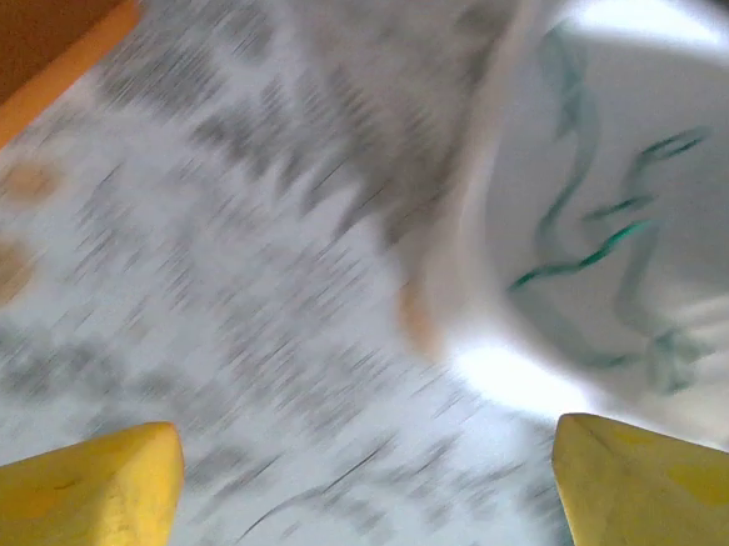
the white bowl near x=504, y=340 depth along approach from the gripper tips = 9.6 centimeters.
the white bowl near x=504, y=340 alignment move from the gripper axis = 5.8 centimeters to the right and 4.2 centimeters down.
